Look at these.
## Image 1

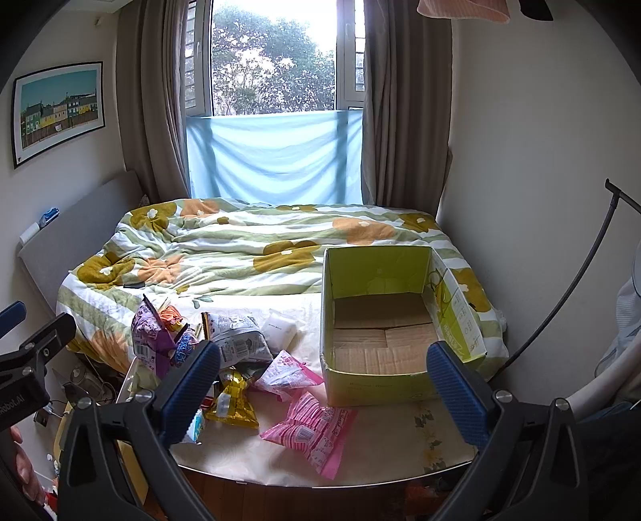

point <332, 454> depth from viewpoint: 28cm
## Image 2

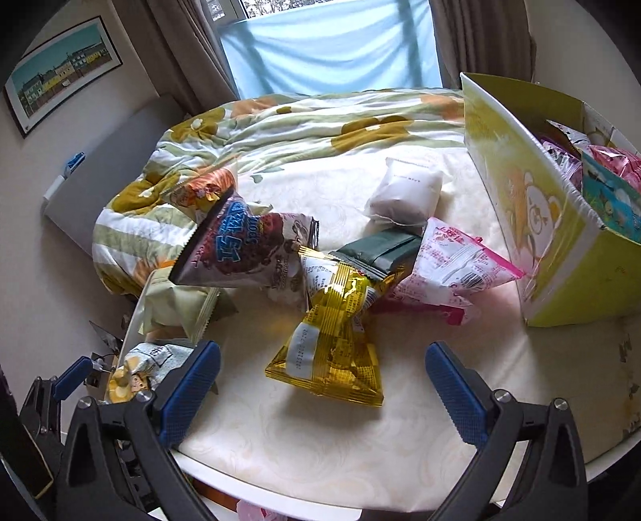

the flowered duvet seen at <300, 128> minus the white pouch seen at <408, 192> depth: 59cm
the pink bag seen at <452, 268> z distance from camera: 15cm
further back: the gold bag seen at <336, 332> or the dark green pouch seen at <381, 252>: The dark green pouch
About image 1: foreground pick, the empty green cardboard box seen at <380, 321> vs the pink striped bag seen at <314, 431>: The pink striped bag
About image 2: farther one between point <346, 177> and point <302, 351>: Point <346, 177>
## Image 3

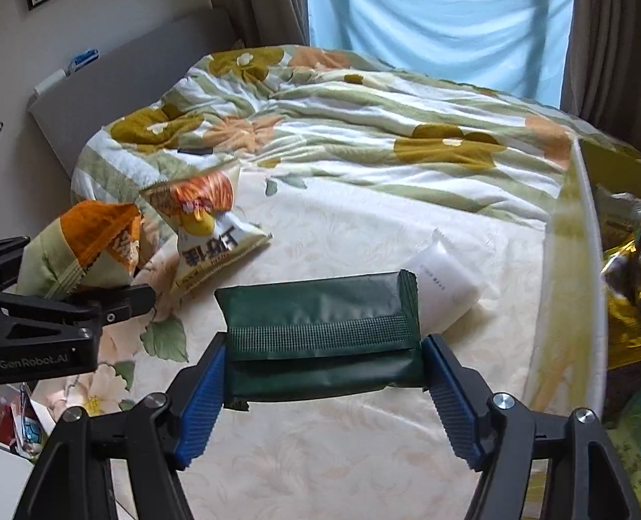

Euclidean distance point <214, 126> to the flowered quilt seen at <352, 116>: 44cm
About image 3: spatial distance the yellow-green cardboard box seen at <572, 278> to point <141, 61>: 144cm
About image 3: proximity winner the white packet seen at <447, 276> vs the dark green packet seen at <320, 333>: The dark green packet
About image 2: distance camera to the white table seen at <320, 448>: 15cm
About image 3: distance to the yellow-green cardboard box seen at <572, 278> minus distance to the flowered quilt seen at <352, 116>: -68cm
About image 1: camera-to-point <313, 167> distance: 158cm
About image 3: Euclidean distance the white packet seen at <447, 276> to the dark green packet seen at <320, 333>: 16cm
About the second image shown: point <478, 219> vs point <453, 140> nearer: Point <478, 219>
